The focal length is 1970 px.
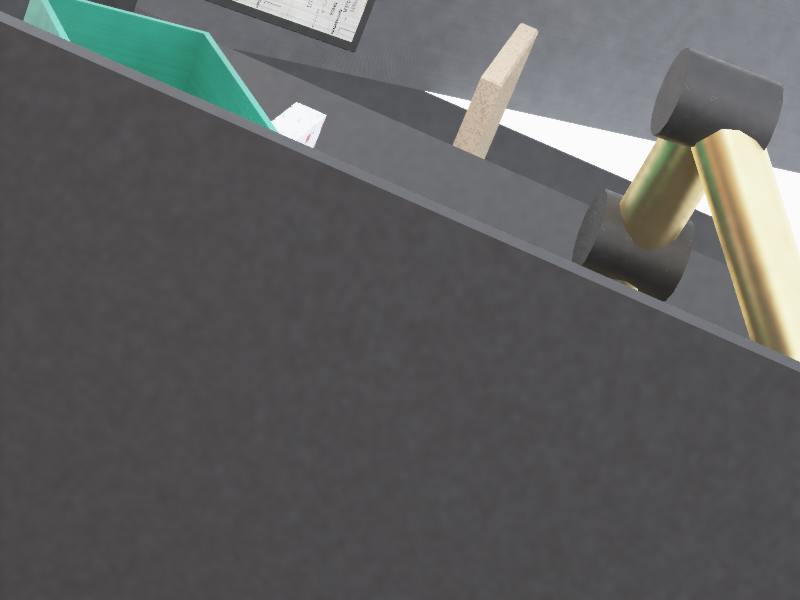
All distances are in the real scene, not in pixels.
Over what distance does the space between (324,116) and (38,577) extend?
102.6 cm

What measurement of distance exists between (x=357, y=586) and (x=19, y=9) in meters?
1.415

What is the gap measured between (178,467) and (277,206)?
0.202 m

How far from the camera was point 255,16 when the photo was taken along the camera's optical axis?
2.433 metres

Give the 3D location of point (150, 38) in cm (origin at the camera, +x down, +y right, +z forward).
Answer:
(-28.3, -27.0, 213.4)

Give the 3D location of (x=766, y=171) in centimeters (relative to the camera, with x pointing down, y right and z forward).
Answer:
(-12.0, 34.2, 184.5)

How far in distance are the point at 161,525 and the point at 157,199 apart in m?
0.233

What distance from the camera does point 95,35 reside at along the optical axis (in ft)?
6.927

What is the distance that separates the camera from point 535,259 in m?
1.255

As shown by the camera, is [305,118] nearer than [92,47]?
No

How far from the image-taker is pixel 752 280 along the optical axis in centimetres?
182.8

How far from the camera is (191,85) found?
7.075 ft

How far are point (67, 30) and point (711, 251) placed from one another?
13.558ft

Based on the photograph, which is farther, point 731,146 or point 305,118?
point 305,118

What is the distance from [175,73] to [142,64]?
39mm

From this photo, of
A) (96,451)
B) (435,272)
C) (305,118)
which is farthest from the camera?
(305,118)

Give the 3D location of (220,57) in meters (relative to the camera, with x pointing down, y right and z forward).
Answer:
(-0.257, -0.190, 2.096)

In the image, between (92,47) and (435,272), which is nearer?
(435,272)

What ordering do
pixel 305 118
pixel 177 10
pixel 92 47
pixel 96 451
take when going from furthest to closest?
pixel 177 10 > pixel 305 118 > pixel 92 47 > pixel 96 451

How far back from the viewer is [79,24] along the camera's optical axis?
6.888ft

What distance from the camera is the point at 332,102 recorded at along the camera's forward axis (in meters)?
2.712

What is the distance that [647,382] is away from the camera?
1.266 metres

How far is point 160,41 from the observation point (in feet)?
7.021
